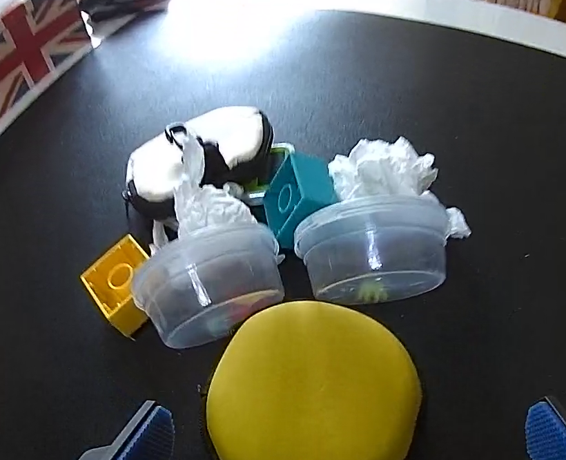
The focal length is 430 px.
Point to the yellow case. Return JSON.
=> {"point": [313, 398]}
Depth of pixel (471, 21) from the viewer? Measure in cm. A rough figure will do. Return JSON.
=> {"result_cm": 34}
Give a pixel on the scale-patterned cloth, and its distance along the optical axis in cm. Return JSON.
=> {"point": null, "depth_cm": null}
